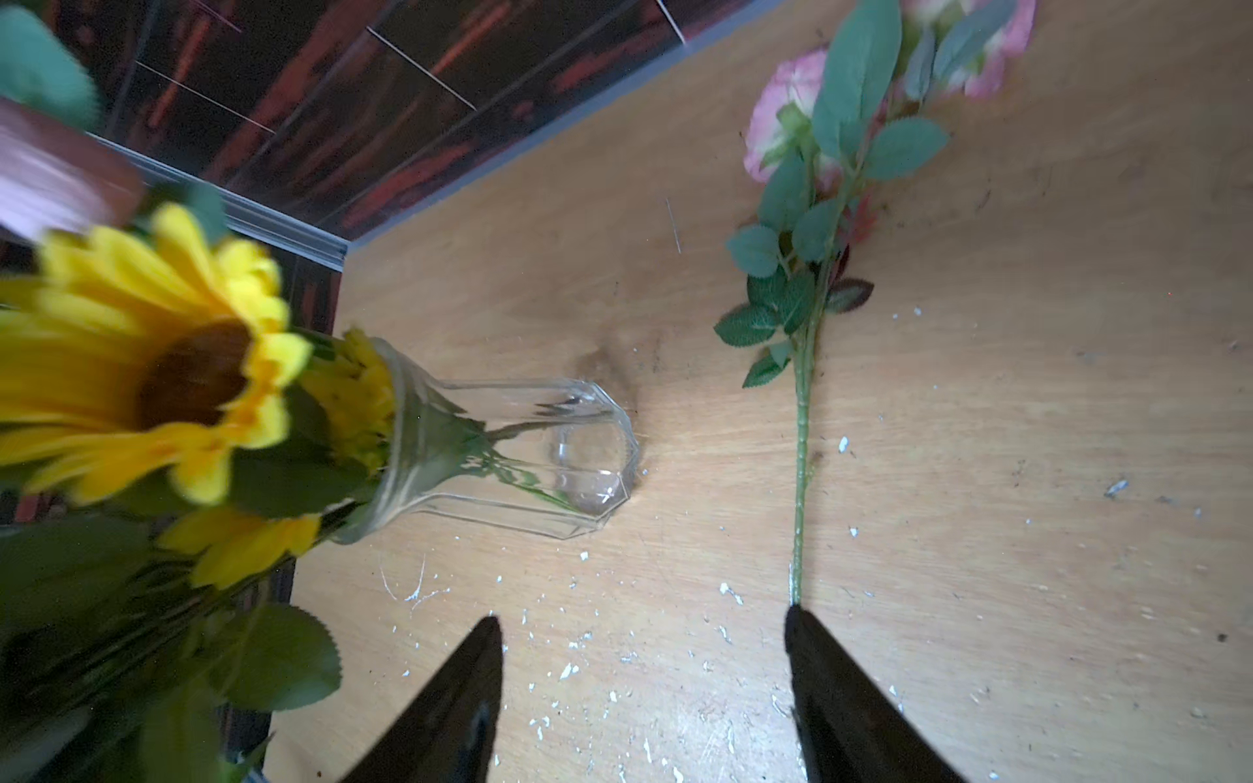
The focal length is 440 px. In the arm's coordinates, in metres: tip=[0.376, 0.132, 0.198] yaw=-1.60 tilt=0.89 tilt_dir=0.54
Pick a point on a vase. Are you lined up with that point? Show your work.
Vase: pixel (472, 433)
Going straight down, the gripper lands at: (824, 560)
Offset right in the picture ≈ -0.145 m
Offset up in the picture ≈ 0.062 m
Picture right, in the arm's axes = (cos(yaw), sin(yaw)) = (cos(-1.60), sin(-1.60)) = (-0.029, -1.000)
Picture up, in the arm's axes = (-sin(yaw), cos(yaw)) = (1.000, -0.029)
Move = offset right × picture right + offset up × picture up = -0.145 × (-0.029, -1.000) + 0.062 × (1.000, -0.029) = (0.066, 0.143) m
New position = tip + move = (0.376, 0.132) + (0.066, 0.143) = (0.442, 0.275) m
Distance to move = √(0.066² + 0.143²) = 0.157 m
Lined up (within 0.02 m)? 0.157 ≥ 0.02, so no
